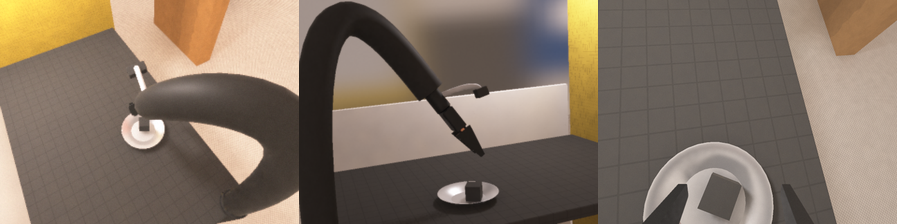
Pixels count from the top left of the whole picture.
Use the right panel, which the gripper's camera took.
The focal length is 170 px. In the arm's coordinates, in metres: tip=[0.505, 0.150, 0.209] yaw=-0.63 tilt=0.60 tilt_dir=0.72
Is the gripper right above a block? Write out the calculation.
Block: at (720, 196)
Spot straight below the gripper: (728, 176)
Offset right in the image ≈ -0.010 m
Offset up in the image ≈ -0.018 m
Image right, in the arm's axes = (cos(yaw), sin(yaw)) = (cos(-0.63), sin(-0.63)) = (0.808, -0.589)
Image up, in the arm's axes = (-sin(yaw), cos(yaw)) = (0.589, 0.808)
Move = offset right * image right + offset up * image up = -0.010 * (0.808, -0.589) + (-0.018) * (0.589, 0.808) = (-0.019, -0.009) m
New position = tip + move = (0.505, 0.150) + (-0.019, -0.009) = (0.486, 0.141) m
Distance to move = sqrt((-0.019)^2 + (-0.009)^2) = 0.021 m
Lined up (within 0.02 m)? 0.021 >= 0.02, so no
